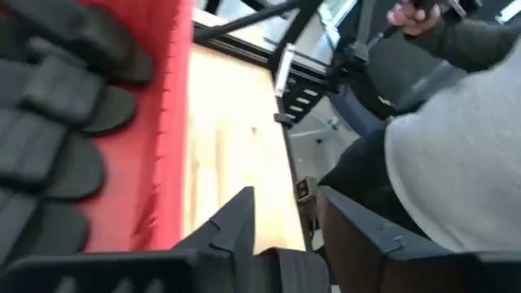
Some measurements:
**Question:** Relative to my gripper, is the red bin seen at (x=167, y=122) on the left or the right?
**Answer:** Left.

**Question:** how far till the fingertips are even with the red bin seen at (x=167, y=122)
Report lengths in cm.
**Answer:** 18.1 cm.

